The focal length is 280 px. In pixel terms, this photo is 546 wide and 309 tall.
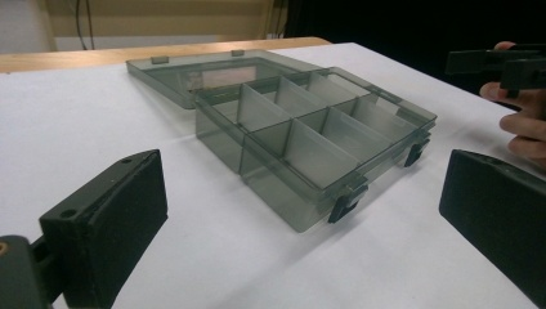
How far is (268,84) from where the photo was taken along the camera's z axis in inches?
10.70

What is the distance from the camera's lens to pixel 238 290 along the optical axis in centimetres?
14.4

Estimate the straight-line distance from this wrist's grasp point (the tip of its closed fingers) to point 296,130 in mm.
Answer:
105

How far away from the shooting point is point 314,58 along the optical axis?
487mm

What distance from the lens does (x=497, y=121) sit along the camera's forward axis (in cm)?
40.9

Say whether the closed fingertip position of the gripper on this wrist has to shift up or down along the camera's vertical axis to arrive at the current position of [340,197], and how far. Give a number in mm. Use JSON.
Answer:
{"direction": "down", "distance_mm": 25}

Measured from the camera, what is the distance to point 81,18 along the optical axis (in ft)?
3.98

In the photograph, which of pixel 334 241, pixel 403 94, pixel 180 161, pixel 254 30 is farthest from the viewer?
pixel 254 30

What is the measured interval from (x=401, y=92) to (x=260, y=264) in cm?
38.4

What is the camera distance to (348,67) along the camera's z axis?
19.05 inches

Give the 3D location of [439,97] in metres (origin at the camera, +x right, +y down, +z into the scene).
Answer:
(0.270, -0.093, 0.451)

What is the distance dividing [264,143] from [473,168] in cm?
13.9

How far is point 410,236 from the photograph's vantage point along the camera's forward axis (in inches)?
7.81

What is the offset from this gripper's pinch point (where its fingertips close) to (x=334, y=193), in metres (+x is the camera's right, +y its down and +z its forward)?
(0.027, 0.022, 0.057)

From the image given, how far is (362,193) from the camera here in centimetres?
18.2

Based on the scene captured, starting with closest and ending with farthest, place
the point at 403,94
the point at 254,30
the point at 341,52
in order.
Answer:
1. the point at 403,94
2. the point at 341,52
3. the point at 254,30

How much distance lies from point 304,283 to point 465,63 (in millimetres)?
303

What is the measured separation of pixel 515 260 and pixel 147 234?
9.9 cm

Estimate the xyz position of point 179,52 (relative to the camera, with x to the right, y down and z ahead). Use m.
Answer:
(-0.150, -0.164, 0.447)

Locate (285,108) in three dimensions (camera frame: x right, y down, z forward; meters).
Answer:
(0.012, -0.046, 0.281)

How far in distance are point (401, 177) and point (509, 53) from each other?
0.584ft

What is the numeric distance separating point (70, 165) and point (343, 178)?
18.1 cm

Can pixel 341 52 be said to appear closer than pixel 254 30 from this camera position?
Yes

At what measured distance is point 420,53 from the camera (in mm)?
1026

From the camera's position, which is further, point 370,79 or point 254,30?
point 254,30

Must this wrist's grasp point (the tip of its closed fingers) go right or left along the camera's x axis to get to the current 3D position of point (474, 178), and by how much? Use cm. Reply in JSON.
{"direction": "right", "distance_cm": 5.0}

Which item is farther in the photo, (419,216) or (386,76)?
(386,76)
